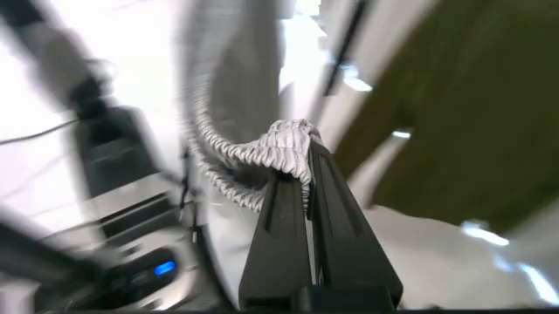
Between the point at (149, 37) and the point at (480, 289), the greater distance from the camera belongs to the point at (149, 37).
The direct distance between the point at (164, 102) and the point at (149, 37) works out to 0.53 metres.
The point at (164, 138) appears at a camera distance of 1.25 metres.
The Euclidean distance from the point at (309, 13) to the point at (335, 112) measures 0.91 metres.
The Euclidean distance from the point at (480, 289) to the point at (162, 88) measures 1.64 metres.
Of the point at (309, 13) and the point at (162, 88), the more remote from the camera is the point at (309, 13).
